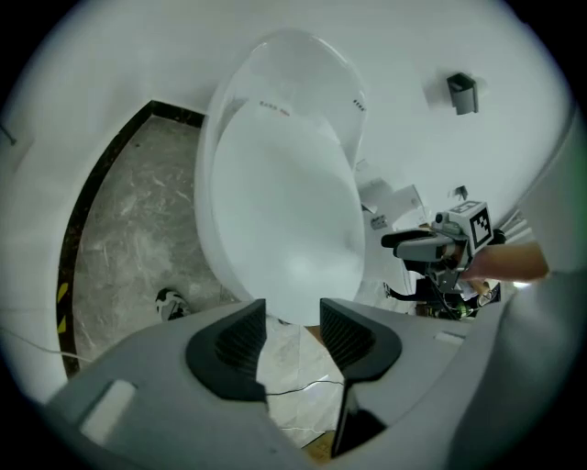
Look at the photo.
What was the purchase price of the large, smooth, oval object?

The price of the oval object cannot be determined from the photo.

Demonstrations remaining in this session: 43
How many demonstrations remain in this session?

43 demonstrations

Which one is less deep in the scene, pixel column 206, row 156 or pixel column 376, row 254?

Pixel column 206, row 156

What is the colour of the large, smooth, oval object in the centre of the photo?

White

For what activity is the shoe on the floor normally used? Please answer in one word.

Walking

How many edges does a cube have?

Twelve edges

